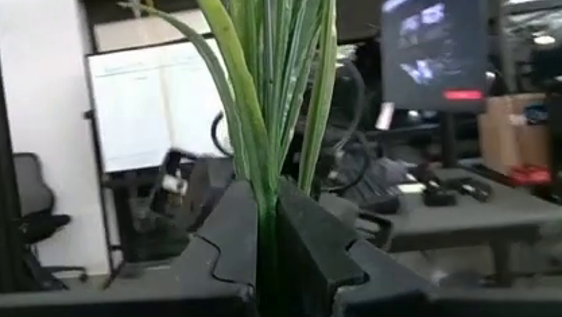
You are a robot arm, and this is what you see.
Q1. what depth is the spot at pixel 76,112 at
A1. Around 10.3 ft.

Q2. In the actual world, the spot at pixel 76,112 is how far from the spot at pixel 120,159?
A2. Around 1.8 ft.

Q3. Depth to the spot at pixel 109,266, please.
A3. Around 10.7 ft.

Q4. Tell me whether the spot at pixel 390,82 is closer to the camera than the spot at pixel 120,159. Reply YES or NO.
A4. YES.

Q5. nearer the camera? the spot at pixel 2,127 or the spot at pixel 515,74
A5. The spot at pixel 2,127.

